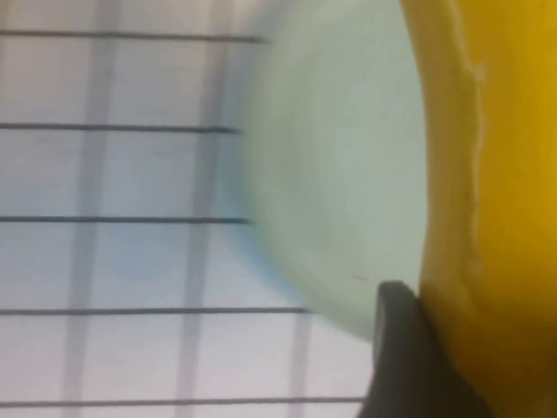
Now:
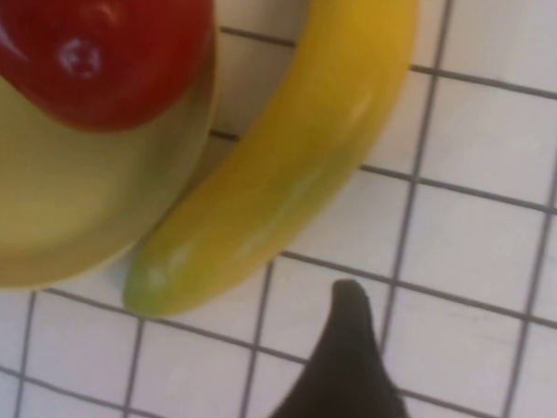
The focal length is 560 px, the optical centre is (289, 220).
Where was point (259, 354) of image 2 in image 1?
out of view
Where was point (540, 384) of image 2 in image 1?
[110, 199]
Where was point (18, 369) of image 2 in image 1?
out of view
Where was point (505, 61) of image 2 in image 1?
out of view
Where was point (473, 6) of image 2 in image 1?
out of view
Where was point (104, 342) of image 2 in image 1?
out of view
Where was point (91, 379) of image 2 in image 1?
out of view
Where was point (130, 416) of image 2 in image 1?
out of view
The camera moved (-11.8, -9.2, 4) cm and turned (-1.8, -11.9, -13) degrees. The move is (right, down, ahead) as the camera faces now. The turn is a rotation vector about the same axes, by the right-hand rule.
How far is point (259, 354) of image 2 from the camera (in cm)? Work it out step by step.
Same point in image 1: out of view, so can't triangulate
Depth ≈ 24.0 cm
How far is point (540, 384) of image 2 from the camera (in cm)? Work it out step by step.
Same point in image 1: (110, 199)
Lens distortion: small
Without the rotation = (110, 199) rotated by (1.8, 11.9, 13) degrees = (241, 157)
Shift in x = 241 − 540 = -299 px
Pixels from centre = 241 − 289 = -48 px
Depth = (focal length × move right − pixels from centre × move ahead) / shift = (560 × (-11.8) − (-48) × 4) / (-299) = (-6608 − (-192)) / (-299) = -6416 / (-299) = 21.5 cm
